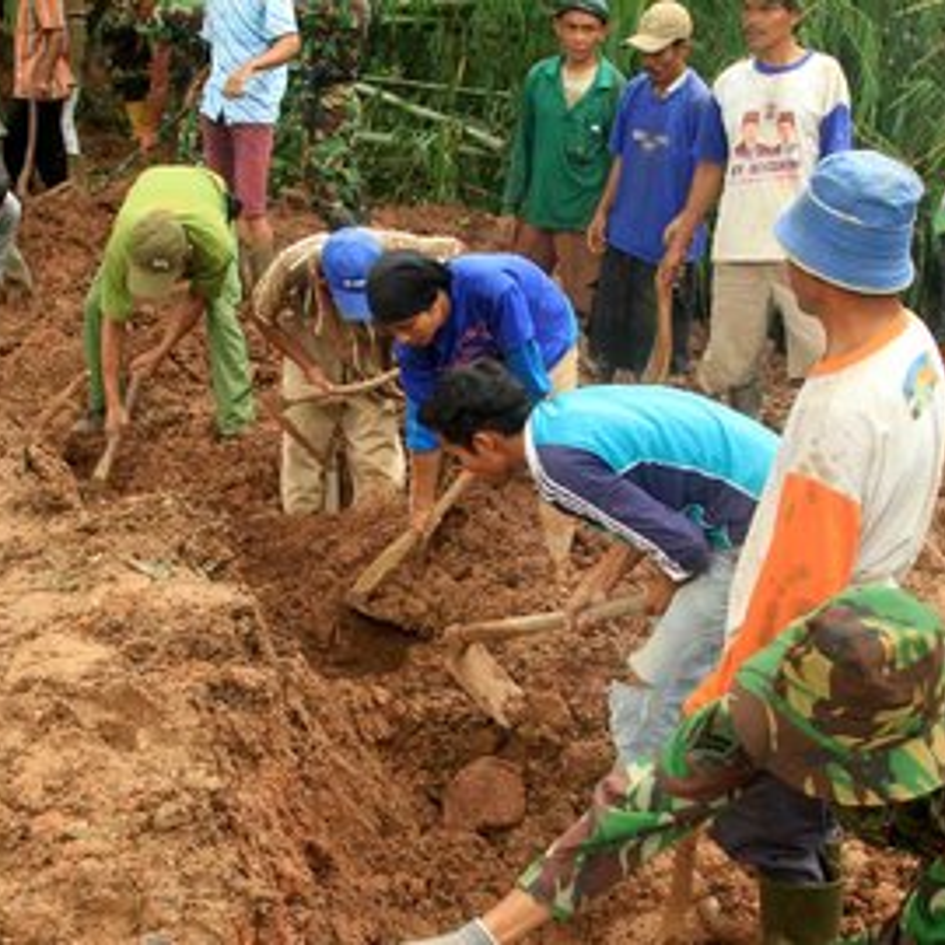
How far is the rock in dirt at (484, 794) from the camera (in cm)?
404.3
